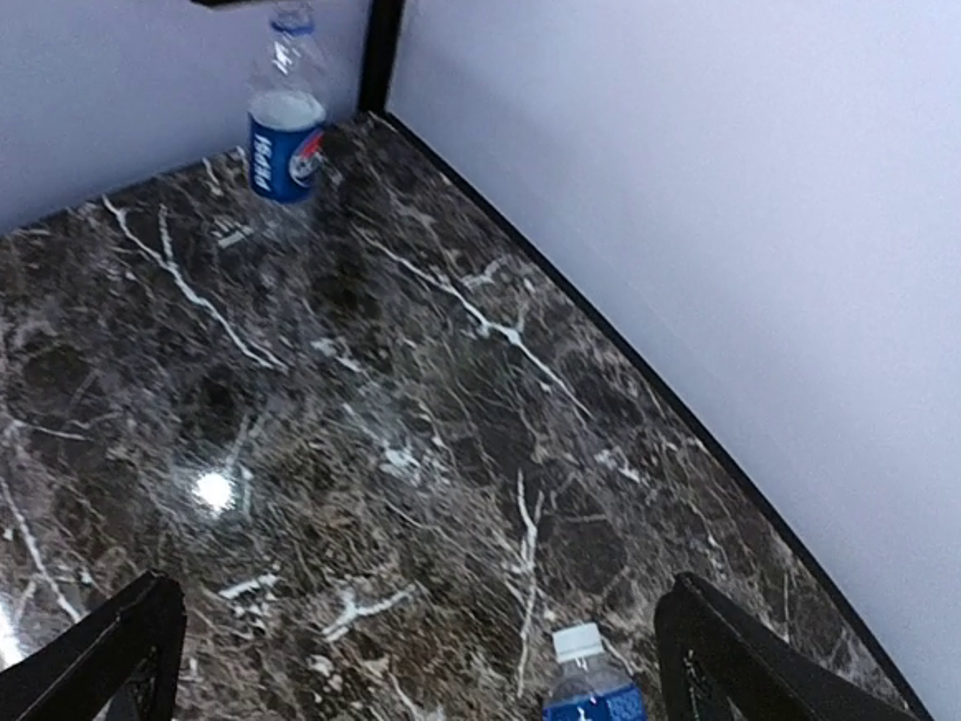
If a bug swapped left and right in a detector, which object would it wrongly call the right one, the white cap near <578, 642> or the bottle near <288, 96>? The bottle.
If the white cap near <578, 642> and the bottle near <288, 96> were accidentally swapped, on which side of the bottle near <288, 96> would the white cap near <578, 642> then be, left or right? Left.
